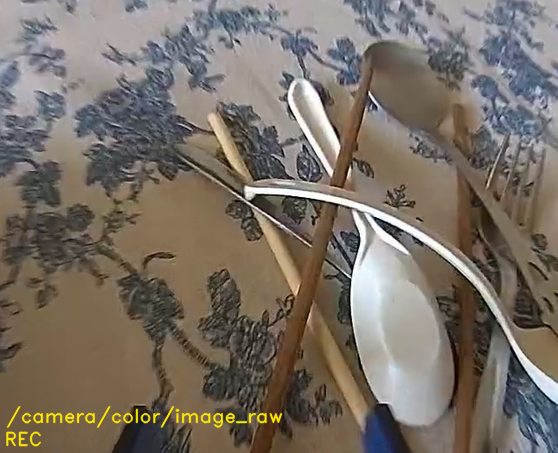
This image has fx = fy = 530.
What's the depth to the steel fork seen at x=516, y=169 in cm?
The depth is 24.0 centimeters.
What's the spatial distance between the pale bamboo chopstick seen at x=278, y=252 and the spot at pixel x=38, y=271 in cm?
About 8.5 centimeters.
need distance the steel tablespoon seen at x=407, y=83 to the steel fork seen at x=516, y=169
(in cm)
They're about 6.6 centimeters apart.
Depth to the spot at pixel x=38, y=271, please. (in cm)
It's 17.2 centimeters away.
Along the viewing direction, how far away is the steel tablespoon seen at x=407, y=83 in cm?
Depth: 24.4 centimeters.
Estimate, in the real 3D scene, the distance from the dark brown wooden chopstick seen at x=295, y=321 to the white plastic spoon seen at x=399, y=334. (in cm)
Around 3.3 centimeters.
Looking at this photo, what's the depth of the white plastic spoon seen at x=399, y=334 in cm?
I'd estimate 16.0 centimeters.
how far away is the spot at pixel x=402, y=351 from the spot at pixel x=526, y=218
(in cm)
I get 10.5 centimeters.
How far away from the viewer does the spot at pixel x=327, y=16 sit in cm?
The spot at pixel x=327, y=16 sits about 28.8 centimeters away.
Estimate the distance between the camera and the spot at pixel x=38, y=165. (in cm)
19.8 centimeters.
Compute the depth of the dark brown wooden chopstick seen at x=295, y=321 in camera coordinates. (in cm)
16.8 centimeters from the camera.
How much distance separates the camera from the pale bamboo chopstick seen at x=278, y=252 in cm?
Its depth is about 18.7 centimeters.
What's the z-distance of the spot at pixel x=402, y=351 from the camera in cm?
Looks like 15.8 centimeters.
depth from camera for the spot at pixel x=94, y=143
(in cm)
Around 20.7 centimeters.
